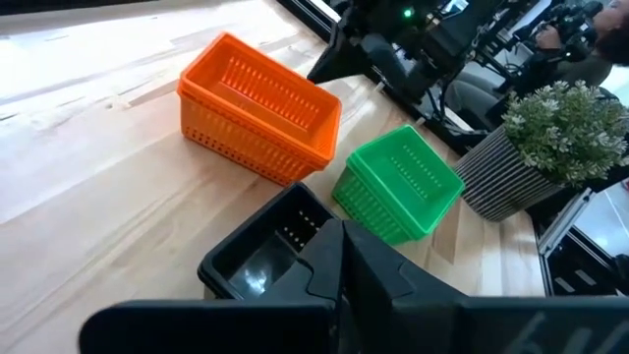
Find the depth of pixel [348, 151]. Answer: Close to 18.2 inches.
Which has the larger depth value, pixel [81, 220] or the black basket located at [261, 261]? Answer: The black basket located at [261, 261] is further.
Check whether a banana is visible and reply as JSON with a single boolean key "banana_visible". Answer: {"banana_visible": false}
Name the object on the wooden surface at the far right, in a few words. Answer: A potted plant
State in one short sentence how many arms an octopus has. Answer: An octopus has eight arms.
Which one is farther, camera-wise: pixel [331, 21] or pixel [62, 93]? Answer: Pixel [331, 21] is more distant.
Compute the depth of pixel [216, 196] in camera coordinates. Answer: Around 11.9 inches.
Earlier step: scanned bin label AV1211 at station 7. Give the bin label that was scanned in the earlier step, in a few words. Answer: AV1211
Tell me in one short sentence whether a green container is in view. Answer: Yes, there is a green container on the table.
